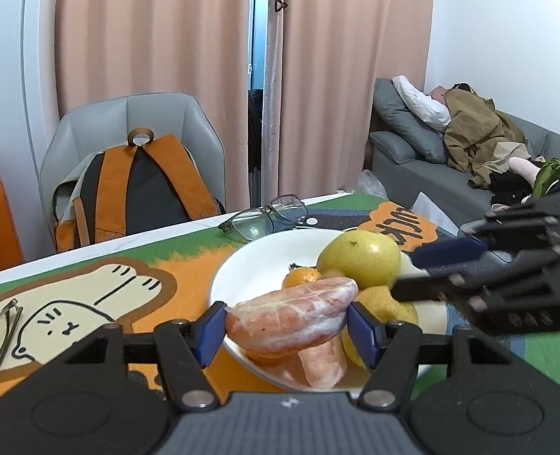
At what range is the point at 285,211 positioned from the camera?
1.460ft

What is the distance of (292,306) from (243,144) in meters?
1.46

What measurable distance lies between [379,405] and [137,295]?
291 mm

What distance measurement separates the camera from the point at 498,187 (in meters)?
1.41

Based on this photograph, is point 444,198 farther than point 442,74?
No

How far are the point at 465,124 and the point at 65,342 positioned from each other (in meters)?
2.16

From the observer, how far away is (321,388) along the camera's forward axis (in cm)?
17.4

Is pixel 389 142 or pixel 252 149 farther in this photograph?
pixel 389 142

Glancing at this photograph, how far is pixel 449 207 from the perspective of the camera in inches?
60.00

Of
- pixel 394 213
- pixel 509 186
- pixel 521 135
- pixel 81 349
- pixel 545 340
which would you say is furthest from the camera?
pixel 521 135

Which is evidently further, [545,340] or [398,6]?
[398,6]

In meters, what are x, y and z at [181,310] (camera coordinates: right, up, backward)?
(-0.094, -0.078, -0.275)

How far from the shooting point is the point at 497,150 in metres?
1.53

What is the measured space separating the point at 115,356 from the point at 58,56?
139.3cm

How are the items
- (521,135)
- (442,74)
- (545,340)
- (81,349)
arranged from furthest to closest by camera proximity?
1. (442,74)
2. (521,135)
3. (545,340)
4. (81,349)

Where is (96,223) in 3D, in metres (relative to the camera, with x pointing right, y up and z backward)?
(-0.353, 0.009, -0.520)

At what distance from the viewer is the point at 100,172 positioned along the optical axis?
57.2 centimetres

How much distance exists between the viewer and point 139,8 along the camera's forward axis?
38.25 inches

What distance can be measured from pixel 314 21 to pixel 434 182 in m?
1.12

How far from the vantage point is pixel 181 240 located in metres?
0.38

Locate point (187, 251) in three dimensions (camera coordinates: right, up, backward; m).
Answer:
(-0.111, -0.028, -0.361)

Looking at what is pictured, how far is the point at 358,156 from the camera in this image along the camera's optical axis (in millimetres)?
2016

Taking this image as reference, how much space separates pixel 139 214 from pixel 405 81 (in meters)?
2.04
